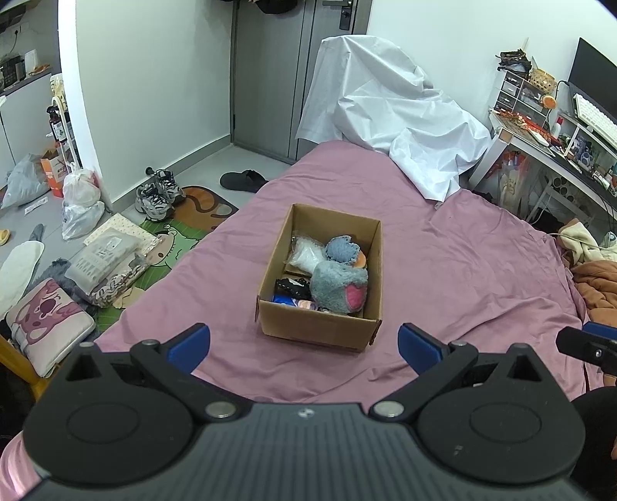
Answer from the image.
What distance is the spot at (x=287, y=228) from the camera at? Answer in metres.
0.449 metres
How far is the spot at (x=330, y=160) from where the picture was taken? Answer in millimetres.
765 millimetres
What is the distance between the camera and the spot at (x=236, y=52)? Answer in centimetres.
131.8 centimetres
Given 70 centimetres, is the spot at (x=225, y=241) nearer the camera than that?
Yep
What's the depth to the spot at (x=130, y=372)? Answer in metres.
0.077 metres
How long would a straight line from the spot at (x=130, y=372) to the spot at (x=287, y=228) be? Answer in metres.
0.383 metres
